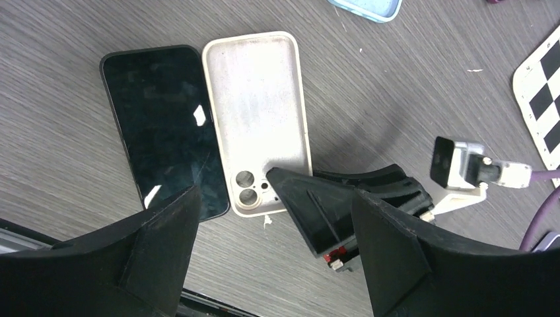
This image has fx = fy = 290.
nearer item, the cream phone case at <258, 119> vs the spot at pixel <175, 265>: The spot at pixel <175, 265>
range to the black phone at <164, 129>: 23 centimetres
viewer distance to the spot at pixel <545, 217>: 47 centimetres
